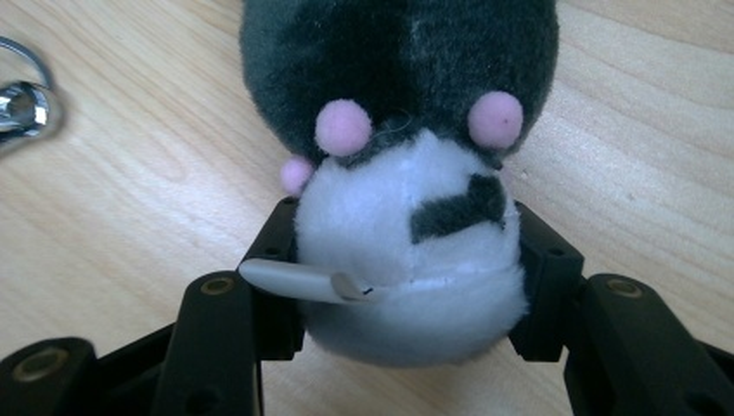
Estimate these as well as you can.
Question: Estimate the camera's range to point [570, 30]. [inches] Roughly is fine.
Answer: About 5 in

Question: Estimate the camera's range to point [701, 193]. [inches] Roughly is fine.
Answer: About 4 in

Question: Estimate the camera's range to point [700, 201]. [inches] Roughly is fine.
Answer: About 4 in

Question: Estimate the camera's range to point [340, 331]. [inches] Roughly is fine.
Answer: About 3 in

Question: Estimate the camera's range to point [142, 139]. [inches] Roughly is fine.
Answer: About 5 in

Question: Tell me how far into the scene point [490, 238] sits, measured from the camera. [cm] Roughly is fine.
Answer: About 6 cm

